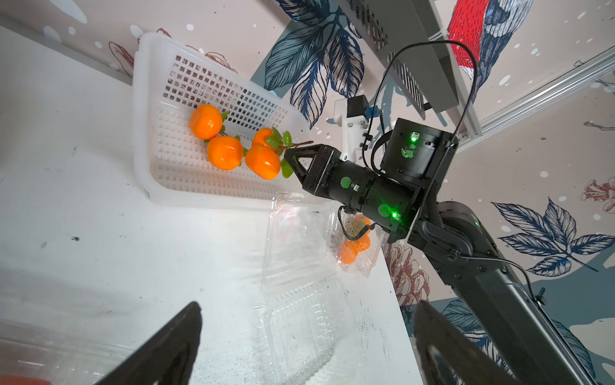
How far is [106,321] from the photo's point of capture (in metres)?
0.24

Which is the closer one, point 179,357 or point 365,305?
point 179,357

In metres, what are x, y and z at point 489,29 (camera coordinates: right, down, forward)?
(0.391, -0.317, 0.459)

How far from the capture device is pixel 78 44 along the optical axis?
351 millimetres

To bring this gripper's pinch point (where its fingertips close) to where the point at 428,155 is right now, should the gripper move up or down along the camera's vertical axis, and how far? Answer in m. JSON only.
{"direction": "up", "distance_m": 0.083}

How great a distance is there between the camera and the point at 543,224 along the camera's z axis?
0.55 meters

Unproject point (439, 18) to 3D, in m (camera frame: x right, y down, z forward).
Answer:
(0.232, -0.275, 0.375)

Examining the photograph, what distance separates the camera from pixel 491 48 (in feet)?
1.63

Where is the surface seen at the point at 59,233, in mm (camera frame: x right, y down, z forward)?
(-277, 47, 242)

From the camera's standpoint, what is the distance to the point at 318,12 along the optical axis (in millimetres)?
387

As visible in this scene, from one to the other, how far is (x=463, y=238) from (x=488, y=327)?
0.09m

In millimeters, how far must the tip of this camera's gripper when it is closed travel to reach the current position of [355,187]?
204

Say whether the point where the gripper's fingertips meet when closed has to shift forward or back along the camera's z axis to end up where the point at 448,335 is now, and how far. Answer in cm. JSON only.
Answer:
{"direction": "back", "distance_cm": 2.2}

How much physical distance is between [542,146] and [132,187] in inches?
37.22

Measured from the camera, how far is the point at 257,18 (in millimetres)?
376

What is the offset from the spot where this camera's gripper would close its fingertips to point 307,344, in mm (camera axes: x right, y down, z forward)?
(2, 225, 311)

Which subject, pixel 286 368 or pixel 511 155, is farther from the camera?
pixel 511 155

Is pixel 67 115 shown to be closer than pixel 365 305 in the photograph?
Yes

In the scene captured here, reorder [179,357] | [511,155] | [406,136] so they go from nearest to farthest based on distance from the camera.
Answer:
[179,357]
[406,136]
[511,155]

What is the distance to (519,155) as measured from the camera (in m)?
0.62

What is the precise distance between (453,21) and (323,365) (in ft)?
2.24

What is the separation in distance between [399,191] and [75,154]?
41.6 cm

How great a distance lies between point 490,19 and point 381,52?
13.92 inches

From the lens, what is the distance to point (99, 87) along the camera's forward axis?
33.7 centimetres

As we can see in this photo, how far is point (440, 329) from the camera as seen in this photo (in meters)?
0.08

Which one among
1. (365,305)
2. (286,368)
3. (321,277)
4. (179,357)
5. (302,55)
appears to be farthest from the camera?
(365,305)

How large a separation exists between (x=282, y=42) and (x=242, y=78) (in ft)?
0.33
